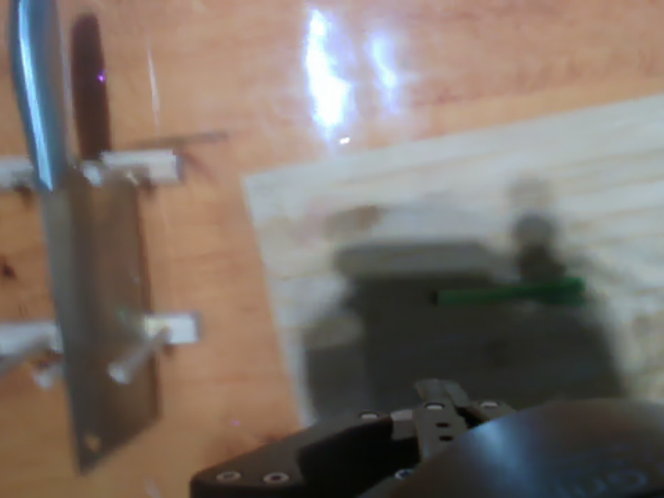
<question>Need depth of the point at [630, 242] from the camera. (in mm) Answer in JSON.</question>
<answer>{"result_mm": 435}</answer>
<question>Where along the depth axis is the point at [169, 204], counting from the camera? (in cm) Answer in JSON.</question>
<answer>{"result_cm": 45.6}</answer>
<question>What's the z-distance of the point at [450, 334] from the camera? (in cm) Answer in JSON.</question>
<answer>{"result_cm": 44.7}</answer>
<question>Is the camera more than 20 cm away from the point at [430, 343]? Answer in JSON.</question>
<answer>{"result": true}</answer>
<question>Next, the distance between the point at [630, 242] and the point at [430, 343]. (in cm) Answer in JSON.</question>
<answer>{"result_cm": 15.4}</answer>
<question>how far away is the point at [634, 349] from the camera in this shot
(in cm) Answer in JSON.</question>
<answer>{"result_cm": 44.6}</answer>
